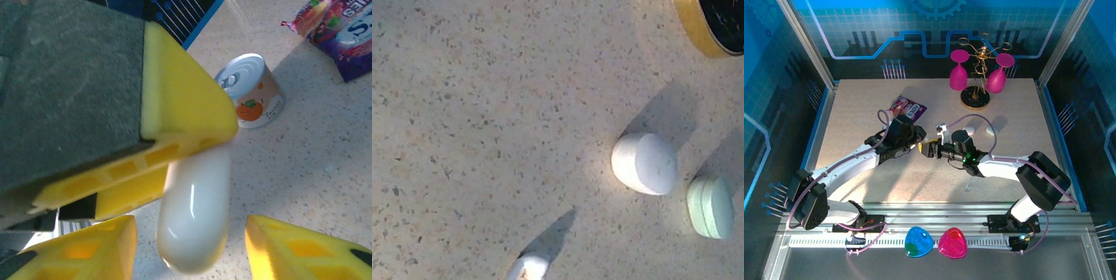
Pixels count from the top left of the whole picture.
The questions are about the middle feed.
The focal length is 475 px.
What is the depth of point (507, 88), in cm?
28.4
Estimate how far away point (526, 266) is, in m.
0.291
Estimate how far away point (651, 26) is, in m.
0.379
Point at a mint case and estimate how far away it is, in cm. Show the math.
Location: (710, 207)
Endpoints: (709, 177), (709, 238)
Apparent span = 238 - 177 = 61 px
True span ~ 5.6 cm
Distance = focal length * true span / apparent span = 475 * 5.6 / 61 = 43.6 cm
